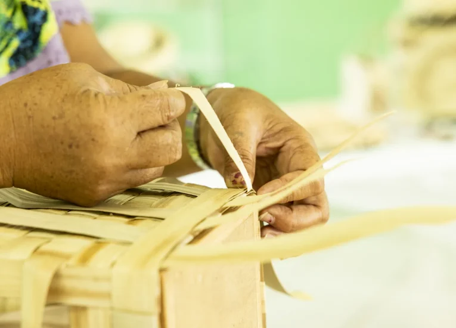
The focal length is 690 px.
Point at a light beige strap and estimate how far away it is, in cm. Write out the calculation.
Pixel: (217, 129)
Endpoints: (191, 87), (251, 189)
Size in the image = √((251 - 191)² + (189 - 87)²) = 118 px
Physical size ≈ 7.2 cm
Depth = focal length · physical size / size in the image = 690 · 7.2 / 118 = 42.1 cm
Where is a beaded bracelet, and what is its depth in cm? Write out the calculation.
Pixel: (196, 129)
Endpoints: (192, 159), (207, 87)
Size in the image = √((207 - 192)² + (159 - 87)²) = 74 px
Physical size ≈ 5.8 cm
Depth = focal length · physical size / size in the image = 690 · 5.8 / 74 = 54.1 cm
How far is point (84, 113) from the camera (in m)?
0.378
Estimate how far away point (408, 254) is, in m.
0.679
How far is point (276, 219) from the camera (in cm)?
47.2
